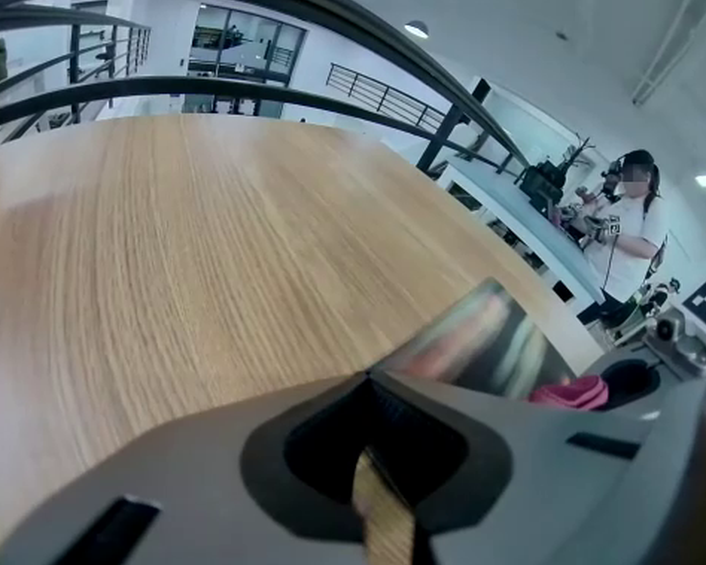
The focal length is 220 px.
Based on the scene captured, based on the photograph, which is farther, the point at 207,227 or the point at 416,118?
the point at 416,118

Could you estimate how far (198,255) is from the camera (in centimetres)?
12.3

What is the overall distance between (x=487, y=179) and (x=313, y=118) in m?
5.58

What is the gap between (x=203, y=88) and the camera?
282 mm

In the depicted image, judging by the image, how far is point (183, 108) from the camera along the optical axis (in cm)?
351.7

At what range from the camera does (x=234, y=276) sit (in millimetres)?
126

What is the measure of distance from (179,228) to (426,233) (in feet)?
0.78

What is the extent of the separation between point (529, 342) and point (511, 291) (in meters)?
0.08

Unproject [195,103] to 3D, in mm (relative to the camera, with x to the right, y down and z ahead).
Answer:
(-3721, -4050, 3689)

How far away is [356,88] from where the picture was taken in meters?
4.63

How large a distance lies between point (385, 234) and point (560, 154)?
18.751ft

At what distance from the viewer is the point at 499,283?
0.802 feet

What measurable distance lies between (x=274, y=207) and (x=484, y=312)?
213mm

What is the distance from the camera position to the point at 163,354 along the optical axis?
0.09 meters

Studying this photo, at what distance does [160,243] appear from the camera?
0.12m

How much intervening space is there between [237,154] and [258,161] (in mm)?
27

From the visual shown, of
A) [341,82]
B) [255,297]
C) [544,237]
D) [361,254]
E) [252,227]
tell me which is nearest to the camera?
[255,297]

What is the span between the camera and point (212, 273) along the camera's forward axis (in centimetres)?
12.1

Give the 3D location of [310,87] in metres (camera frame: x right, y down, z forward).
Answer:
(-1.179, -5.136, 4.674)

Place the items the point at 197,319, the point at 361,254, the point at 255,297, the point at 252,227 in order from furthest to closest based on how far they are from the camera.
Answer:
the point at 361,254
the point at 252,227
the point at 255,297
the point at 197,319

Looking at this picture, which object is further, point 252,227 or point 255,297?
point 252,227

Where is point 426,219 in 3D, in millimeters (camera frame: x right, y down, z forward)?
(96, -81, 276)

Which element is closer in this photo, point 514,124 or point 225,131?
point 225,131
